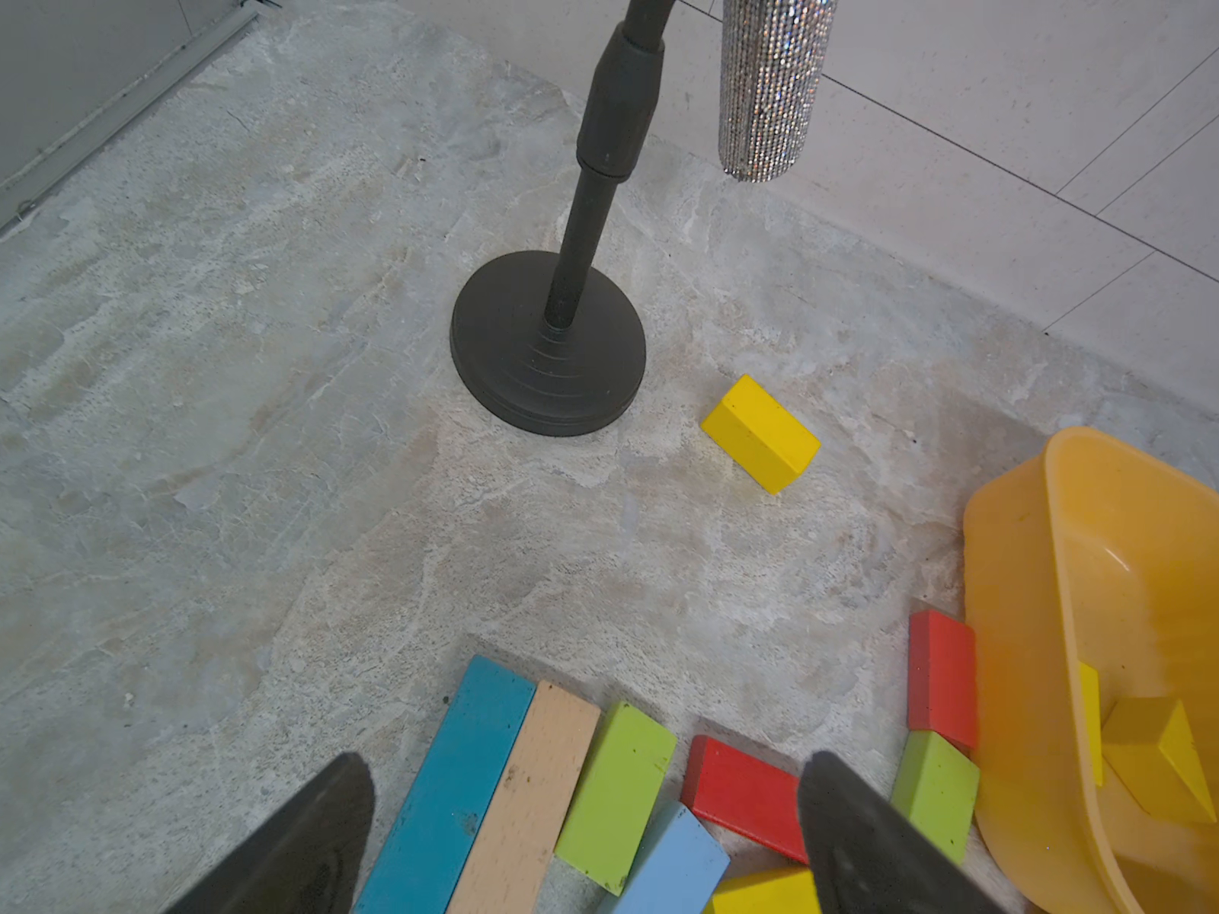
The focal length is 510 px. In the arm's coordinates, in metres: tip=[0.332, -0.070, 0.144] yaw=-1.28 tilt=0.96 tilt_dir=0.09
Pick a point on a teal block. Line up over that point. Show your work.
Teal block: at (433, 832)
Going straight down, the gripper lands at: (506, 757)
Offset right in the picture ≈ -0.023 m
Offset up in the picture ≈ -0.022 m
Picture right, in the arm's axes = (cos(yaw), sin(yaw)) = (cos(-1.28), sin(-1.28)) = (0.287, -0.958)
Picture up, in the arm's axes = (-sin(yaw), cos(yaw)) = (0.958, 0.287)
Move = offset right · picture right + offset up · picture up = -0.023 · (0.287, -0.958) + (-0.022) · (0.958, 0.287) = (-0.028, 0.016) m
Goal = tip + move = (0.332, -0.070) + (-0.028, 0.016) = (0.304, -0.054) m
Length of the move = √((-0.028)² + 0.016²) = 0.032 m
Lined up to begin with (within 0.02 m)? 0.032 ≥ 0.02, so no
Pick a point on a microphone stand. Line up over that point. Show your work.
Microphone stand: at (545, 321)
Going straight down, the gripper lands at: (506, 757)
Offset right in the picture ≈ 0.006 m
Offset up in the picture ≈ 0.193 m
Picture right, in the arm's axes = (cos(yaw), sin(yaw)) = (cos(-1.28), sin(-1.28)) = (0.287, -0.958)
Picture up, in the arm's axes = (-sin(yaw), cos(yaw)) = (0.958, 0.287)
Move = offset right · picture right + offset up · picture up = 0.006 · (0.287, -0.958) + 0.193 · (0.958, 0.287) = (0.187, 0.050) m
Goal = tip + move = (0.332, -0.070) + (0.187, 0.050) = (0.519, -0.020) m
Length of the move = √(0.187² + 0.050²) = 0.194 m
Lined up to begin with (within 0.02 m)? 0.194 ≥ 0.02, so no
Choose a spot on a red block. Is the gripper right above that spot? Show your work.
Red block: at (738, 791)
Going straight down, the gripper lands at: (506, 757)
Offset right in the picture ≈ 0.098 m
Offset up in the picture ≈ -0.012 m
Picture right, in the arm's axes = (cos(yaw), sin(yaw)) = (cos(-1.28), sin(-1.28)) = (0.287, -0.958)
Picture up, in the arm's axes = (-sin(yaw), cos(yaw)) = (0.958, 0.287)
Move = offset right · picture right + offset up · picture up = 0.098 · (0.287, -0.958) + (-0.012) · (0.958, 0.287) = (0.017, -0.097) m
Goal = tip + move = (0.332, -0.070) + (0.017, -0.097) = (0.349, -0.167) m
Length of the move = √(0.017² + (-0.097)²) = 0.098 m
Lined up (within 0.02 m)? 0.098 ≥ 0.02, so no
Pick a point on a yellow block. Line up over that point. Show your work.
Yellow block: at (748, 423)
Going straight down, the gripper lands at: (506, 757)
Offset right in the picture ≈ 0.117 m
Offset up in the picture ≈ 0.148 m
Picture right, in the arm's axes = (cos(yaw), sin(yaw)) = (cos(-1.28), sin(-1.28)) = (0.287, -0.958)
Picture up, in the arm's axes = (-sin(yaw), cos(yaw)) = (0.958, 0.287)
Move = offset right · picture right + offset up · picture up = 0.117 · (0.287, -0.958) + 0.148 · (0.958, 0.287) = (0.175, -0.070) m
Goal = tip + move = (0.332, -0.070) + (0.175, -0.070) = (0.507, -0.140) m
Length of the move = √(0.175² + (-0.070)²) = 0.188 m
Lined up to begin with (within 0.02 m)? 0.188 ≥ 0.02, so no
